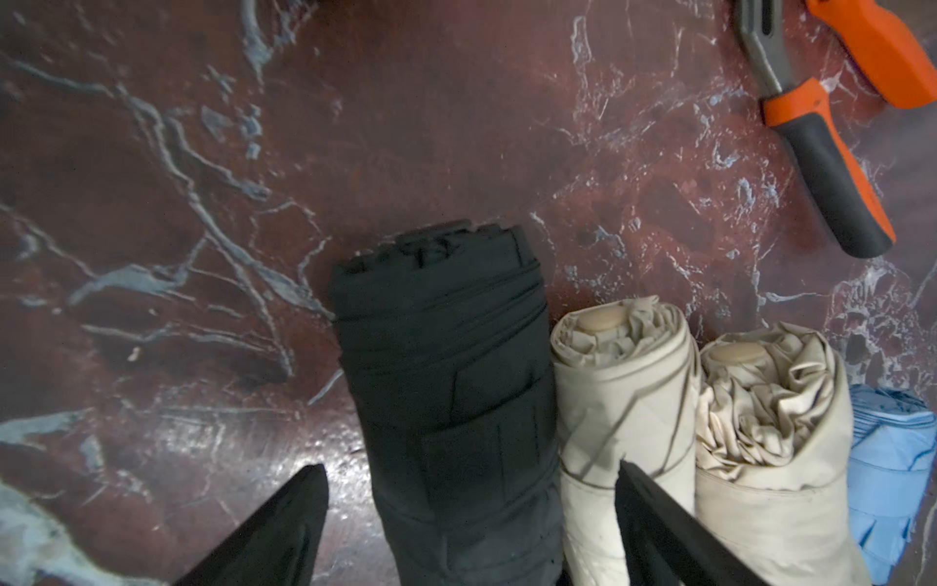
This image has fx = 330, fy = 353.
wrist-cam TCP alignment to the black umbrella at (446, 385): left by 0.005 metres; up by 0.031 metres
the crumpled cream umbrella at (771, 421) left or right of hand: right
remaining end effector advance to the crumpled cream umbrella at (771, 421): 0.032 metres
